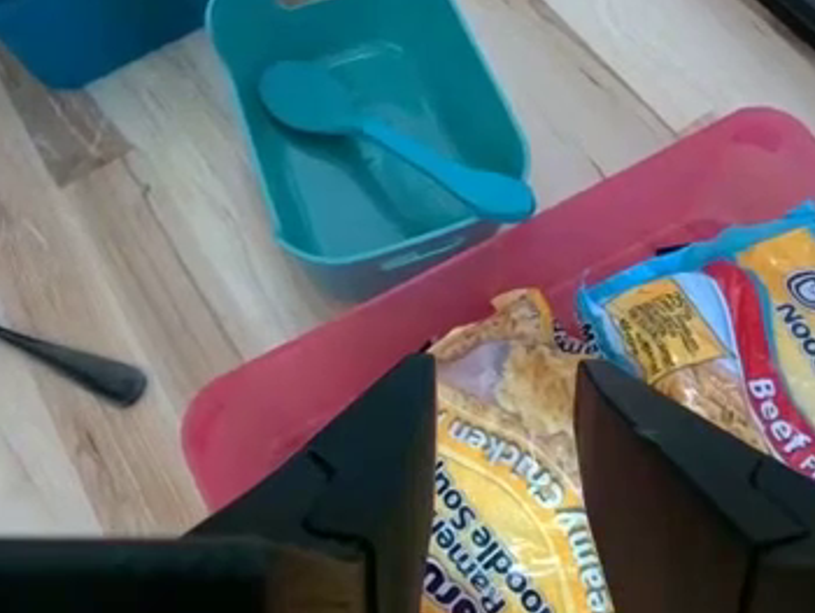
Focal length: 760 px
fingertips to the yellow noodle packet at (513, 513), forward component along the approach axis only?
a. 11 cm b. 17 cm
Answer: a.
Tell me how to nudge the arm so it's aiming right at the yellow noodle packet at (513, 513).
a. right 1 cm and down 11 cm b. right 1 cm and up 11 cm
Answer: a.
